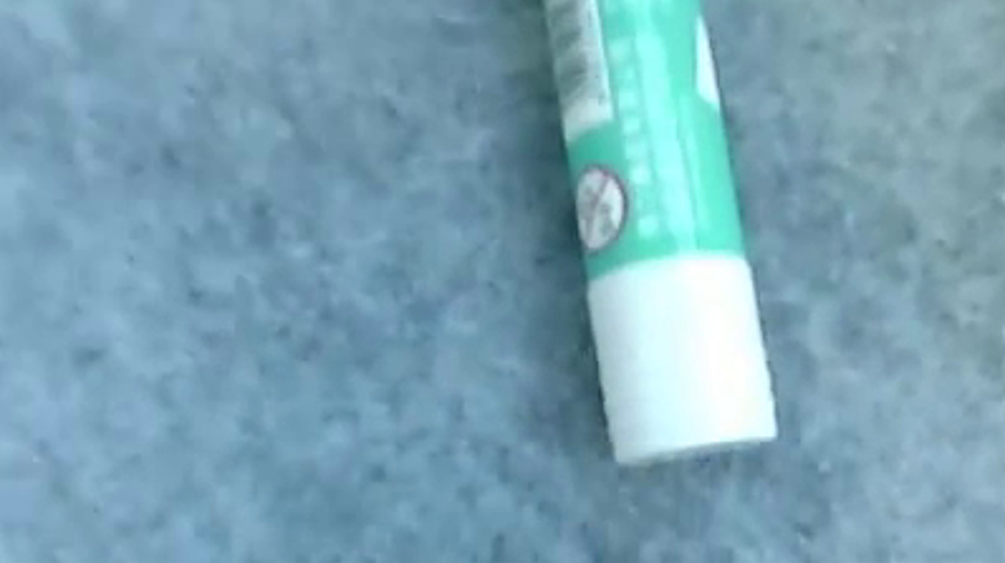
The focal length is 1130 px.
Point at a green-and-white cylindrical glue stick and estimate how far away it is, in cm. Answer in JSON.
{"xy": [640, 127], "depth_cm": 13.0}
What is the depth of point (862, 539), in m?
0.144
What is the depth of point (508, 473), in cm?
14.3
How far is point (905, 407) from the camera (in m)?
0.146
